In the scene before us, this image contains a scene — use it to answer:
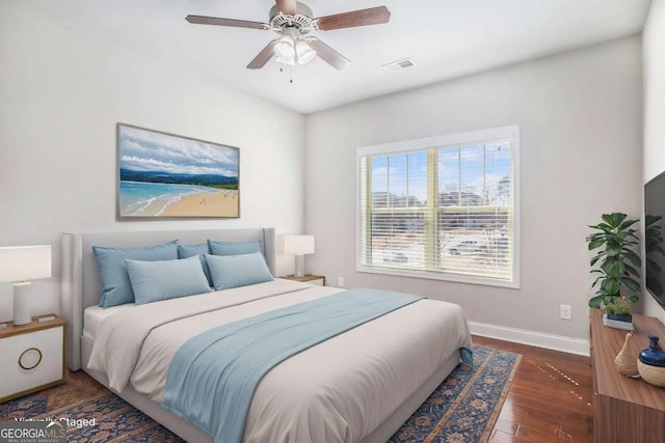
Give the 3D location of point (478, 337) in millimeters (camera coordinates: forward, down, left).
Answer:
(3682, 1236, -1550)

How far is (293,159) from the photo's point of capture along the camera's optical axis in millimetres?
5043

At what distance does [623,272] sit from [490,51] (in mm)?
2201

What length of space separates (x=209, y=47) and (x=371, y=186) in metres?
2.47

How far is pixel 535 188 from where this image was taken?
11.2ft

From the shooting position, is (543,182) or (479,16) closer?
(479,16)

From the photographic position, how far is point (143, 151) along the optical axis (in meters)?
3.37

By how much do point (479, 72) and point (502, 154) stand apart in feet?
2.99

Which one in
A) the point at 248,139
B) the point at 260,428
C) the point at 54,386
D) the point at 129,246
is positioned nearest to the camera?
the point at 260,428

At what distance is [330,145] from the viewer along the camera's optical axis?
4938mm

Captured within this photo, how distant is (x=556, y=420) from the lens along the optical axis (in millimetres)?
2158

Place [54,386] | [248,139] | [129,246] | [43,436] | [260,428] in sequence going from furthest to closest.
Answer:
[248,139] > [129,246] > [54,386] > [43,436] > [260,428]

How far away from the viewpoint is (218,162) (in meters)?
4.02

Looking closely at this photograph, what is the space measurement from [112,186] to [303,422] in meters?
2.87

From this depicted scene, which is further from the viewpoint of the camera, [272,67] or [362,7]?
[272,67]

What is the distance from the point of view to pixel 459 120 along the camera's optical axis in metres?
3.86

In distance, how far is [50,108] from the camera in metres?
2.79

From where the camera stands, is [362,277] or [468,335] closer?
[468,335]

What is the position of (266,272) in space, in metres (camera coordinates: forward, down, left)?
(3.73, 0.55, 0.71)

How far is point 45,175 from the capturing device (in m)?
2.77

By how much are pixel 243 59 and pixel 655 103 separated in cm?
337

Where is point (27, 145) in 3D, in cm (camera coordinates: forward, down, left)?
(268, -59, 235)

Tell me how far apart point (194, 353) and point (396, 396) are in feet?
3.54
